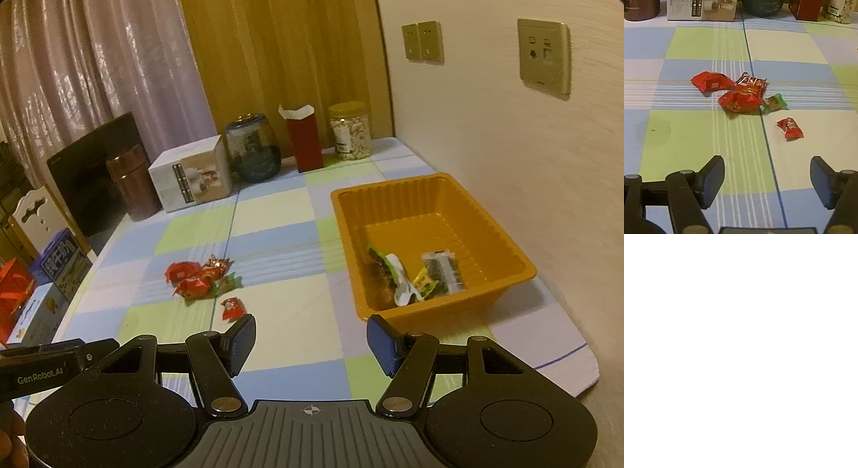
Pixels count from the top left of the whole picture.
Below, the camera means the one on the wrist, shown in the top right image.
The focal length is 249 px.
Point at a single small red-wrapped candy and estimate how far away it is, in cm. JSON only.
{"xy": [790, 128], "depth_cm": 36.5}
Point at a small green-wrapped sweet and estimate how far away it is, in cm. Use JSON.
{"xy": [775, 103], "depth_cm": 40.5}
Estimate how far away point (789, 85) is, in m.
0.468
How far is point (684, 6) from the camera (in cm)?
58.4
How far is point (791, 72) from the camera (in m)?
0.500
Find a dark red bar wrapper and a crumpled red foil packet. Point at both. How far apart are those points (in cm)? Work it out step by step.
Dark red bar wrapper: at (751, 81), depth: about 44.1 cm
Crumpled red foil packet: at (711, 81), depth: about 41.3 cm
Gap across the image: about 6.7 cm
Depth gap = 44.1 - 41.3 = 2.8 cm
Straight-line distance = sqrt(gap across the image^2 + depth gap^2) = sqrt(6.7^2 + 2.8^2) = 7.3 cm
